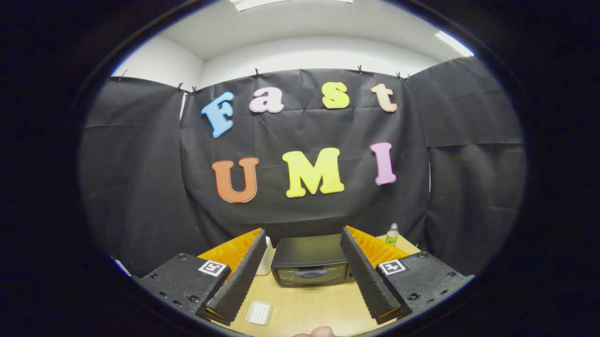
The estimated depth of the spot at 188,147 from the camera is 0.845 m.
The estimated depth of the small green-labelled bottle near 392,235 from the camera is 0.568 m.
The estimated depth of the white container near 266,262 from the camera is 0.545 m.
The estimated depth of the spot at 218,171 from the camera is 0.886 m.
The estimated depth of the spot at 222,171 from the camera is 0.888 m.
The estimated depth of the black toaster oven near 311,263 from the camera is 0.425 m.
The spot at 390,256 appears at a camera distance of 0.076 m.
